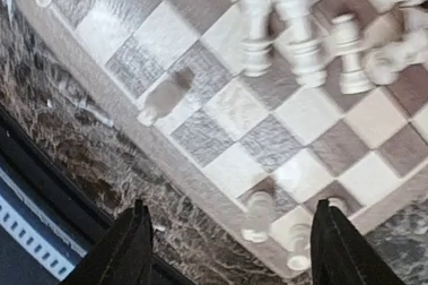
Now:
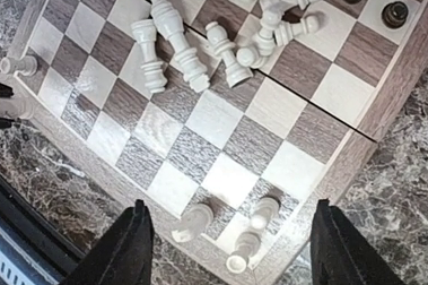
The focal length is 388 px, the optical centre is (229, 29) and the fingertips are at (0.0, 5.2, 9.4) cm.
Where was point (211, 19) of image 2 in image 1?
[339, 9]
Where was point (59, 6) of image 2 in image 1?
out of view
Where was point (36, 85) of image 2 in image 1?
[75, 18]
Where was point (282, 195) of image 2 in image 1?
[350, 198]
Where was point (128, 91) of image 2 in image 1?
[207, 57]
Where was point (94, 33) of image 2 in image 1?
out of view
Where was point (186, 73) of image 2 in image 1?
[299, 66]
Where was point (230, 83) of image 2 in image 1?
[348, 89]
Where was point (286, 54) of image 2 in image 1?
[405, 70]
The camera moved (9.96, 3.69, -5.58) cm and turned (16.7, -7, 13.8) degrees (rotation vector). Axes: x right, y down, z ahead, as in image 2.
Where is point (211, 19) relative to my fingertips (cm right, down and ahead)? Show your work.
Match in image 1: (339, 9)
Lens distortion: small
With the camera's turn undone = (339, 9) rotated by (-16.7, 7, -13.8) degrees = (400, 91)
Parallax in x = 400 − 211 = 189 px
Pixels from centre = 400 − 229 = 171 px
Depth = (focal length × move right − pixels from centre × move ahead) / parallax = (388 × 9.96 − 171 × (-5.58)) / 189 = (3864.48 − (-954.18)) / 189 = 4818.66 / 189 = 25.5 cm
Right of the camera = (x − centre x) × depth / focal length = (211 − 229) × 25.5 / 388 = -1.2 cm
Down from the camera = (y − centre y) × depth / focal length = (19 − 29) × 25.5 / 388 = -0.7 cm
Offset = (right, down, depth) − fingertips = (-1.2, -0.7, 25.5) − (0.0, 5.2, 9.4) = (-1.2, -5.9, 16.1) cm
Between the fingers? no
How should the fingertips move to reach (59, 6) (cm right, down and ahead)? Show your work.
Match in image 1: out of view, so can't triangulate
Estimated depth ≈ 29.2 cm
Right of the camera ≈ -13.8 cm
Down from the camera ≈ -1.8 cm
Offset = (right, down, depth) − fingertips = (-13.8, -1.8, 29.2) − (0.0, 5.2, 9.4) = (-13.8, -7.0, 19.8) cm
Between the fingers? no
